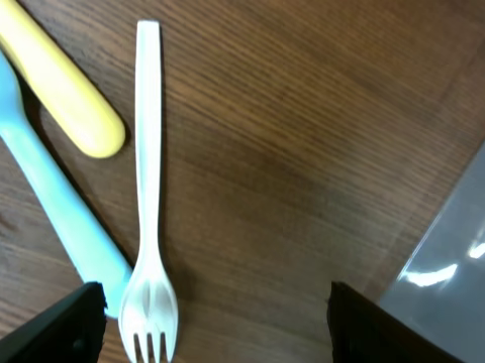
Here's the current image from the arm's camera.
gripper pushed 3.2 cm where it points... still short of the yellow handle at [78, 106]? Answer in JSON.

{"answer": true}

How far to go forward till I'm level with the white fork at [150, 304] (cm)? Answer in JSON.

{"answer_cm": 4}

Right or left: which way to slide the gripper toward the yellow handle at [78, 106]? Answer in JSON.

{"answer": "left"}

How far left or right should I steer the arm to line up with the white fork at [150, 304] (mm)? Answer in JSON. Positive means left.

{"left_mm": 31}

